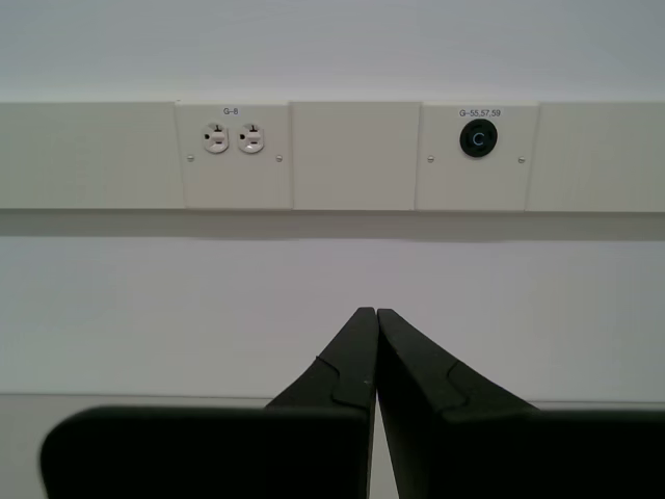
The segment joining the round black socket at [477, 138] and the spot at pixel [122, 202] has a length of 40 centimetres.
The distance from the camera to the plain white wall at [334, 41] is 43 centimetres.
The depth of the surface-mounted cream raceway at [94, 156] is 43 centimetres.
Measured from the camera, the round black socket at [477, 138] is 44 centimetres away.
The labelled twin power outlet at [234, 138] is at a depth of 43 centimetres.
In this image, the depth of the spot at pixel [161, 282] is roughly 52 centimetres.
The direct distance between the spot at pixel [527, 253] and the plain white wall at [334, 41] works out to 35 centimetres.
